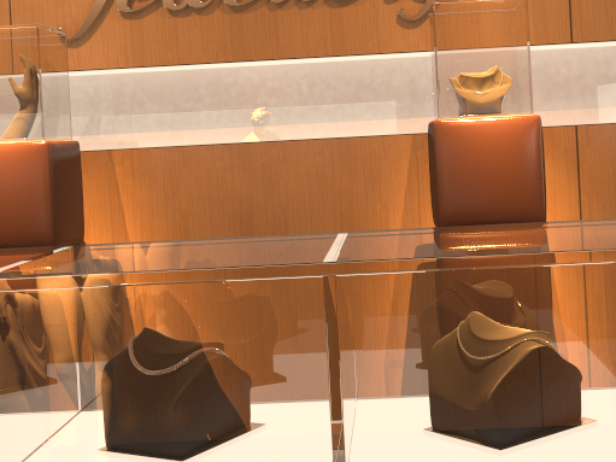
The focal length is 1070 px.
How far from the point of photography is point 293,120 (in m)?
5.29

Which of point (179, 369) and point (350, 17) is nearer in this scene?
point (179, 369)

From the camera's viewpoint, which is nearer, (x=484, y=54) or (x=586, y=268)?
(x=586, y=268)

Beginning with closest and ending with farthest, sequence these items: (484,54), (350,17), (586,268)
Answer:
(586,268) → (484,54) → (350,17)

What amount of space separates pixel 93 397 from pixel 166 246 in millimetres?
492

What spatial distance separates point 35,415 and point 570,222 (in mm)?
1179

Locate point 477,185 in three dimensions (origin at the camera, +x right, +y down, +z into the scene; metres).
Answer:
(0.71, -0.19, 4.43)

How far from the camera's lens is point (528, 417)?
1817 millimetres

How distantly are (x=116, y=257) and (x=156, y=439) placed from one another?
1.33 feet

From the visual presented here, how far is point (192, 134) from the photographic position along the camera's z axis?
5.34 meters

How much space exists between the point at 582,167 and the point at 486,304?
3577mm

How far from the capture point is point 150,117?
535 cm

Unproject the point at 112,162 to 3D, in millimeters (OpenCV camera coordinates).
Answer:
(-976, -346, 5378)

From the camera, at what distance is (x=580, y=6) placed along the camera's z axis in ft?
16.8

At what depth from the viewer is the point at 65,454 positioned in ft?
6.18

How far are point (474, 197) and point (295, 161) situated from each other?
117cm

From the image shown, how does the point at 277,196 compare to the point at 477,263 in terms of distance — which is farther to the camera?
the point at 277,196

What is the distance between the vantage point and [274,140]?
17.4ft

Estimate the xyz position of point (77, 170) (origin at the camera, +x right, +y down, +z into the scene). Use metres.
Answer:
(-1.05, -0.28, 4.93)

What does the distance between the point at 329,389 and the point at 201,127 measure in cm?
362

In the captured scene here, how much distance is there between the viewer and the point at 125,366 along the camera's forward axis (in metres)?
1.86

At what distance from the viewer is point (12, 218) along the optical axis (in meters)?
4.60

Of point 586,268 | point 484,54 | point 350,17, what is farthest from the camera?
point 350,17
